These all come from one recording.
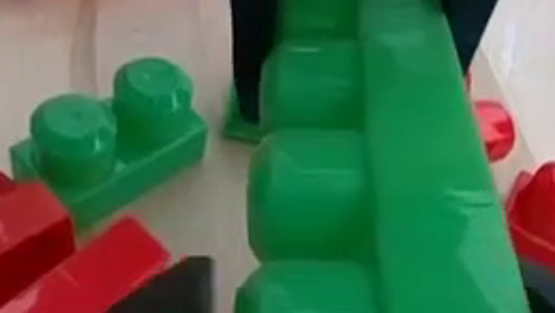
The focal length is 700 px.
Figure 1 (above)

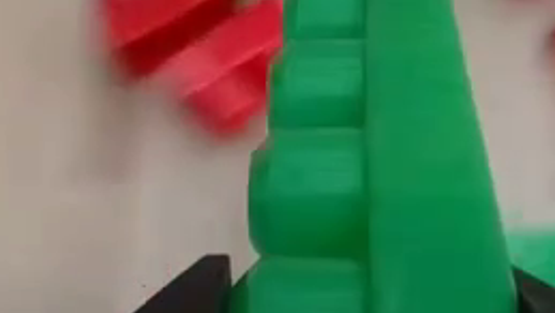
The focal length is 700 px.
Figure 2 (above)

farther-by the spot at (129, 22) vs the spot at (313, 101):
0.174 meters.
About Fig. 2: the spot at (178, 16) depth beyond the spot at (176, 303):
0.213 meters.
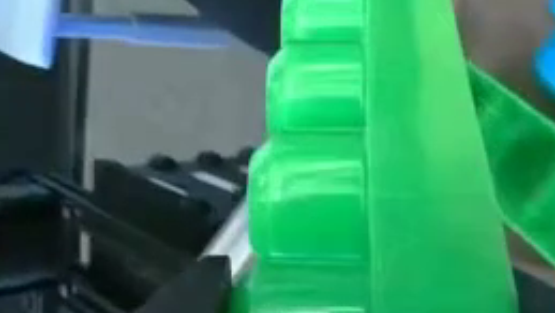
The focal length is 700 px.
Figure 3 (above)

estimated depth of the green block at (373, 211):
0.098 meters.
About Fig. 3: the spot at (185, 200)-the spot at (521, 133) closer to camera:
The spot at (521, 133).
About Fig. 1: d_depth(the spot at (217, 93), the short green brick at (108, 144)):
0.068 meters.
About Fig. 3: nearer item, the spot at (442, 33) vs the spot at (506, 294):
The spot at (506, 294).
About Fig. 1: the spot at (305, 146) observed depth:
0.110 meters.
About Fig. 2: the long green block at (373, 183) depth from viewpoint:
0.103 meters.
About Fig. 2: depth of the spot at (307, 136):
0.114 meters.
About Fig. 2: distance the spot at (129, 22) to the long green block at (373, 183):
0.219 meters.
